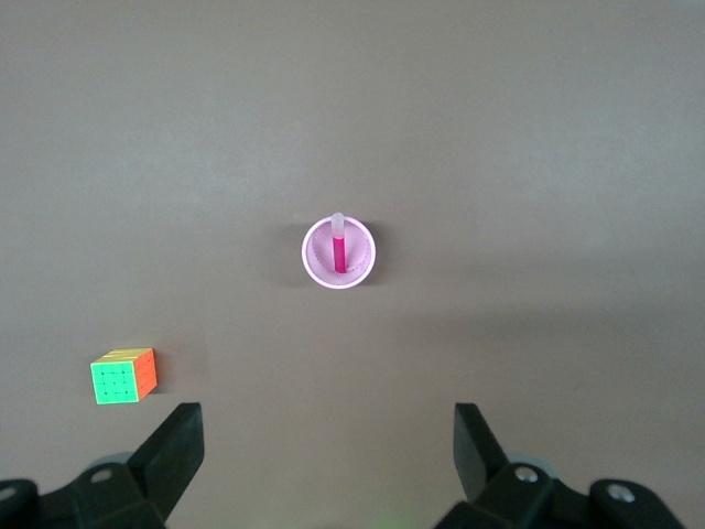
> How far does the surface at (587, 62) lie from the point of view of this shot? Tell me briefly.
It's roughly 58.1 cm from the lens.
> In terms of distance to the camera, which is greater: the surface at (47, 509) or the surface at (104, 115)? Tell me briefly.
The farther one is the surface at (104, 115).
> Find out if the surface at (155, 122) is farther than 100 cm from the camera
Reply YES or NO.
NO
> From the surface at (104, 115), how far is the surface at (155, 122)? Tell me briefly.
approx 7.2 cm
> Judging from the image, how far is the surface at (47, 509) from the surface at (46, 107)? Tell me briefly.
approx 66.4 cm
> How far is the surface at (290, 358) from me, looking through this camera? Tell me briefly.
I'd say 64.0 cm.
